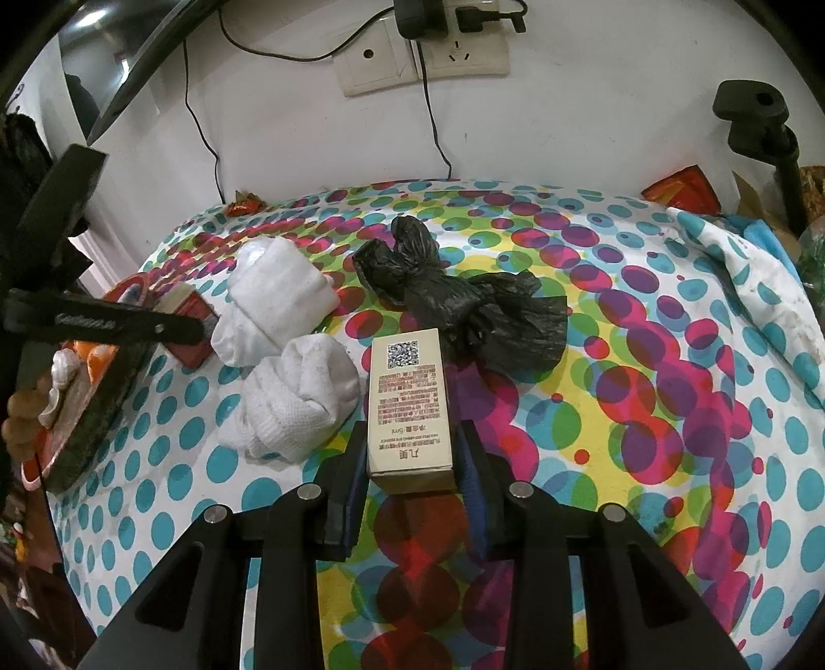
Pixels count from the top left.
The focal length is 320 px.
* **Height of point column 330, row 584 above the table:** 0.000 m
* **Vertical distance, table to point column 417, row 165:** 0.019 m
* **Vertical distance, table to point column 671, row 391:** 0.000 m
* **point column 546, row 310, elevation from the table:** 0.021 m
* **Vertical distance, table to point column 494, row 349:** 0.017 m
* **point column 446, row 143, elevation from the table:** 0.043 m
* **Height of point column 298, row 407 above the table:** 0.031 m
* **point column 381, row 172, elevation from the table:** 0.015 m
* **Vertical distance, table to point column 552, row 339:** 0.017 m
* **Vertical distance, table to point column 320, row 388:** 0.028 m
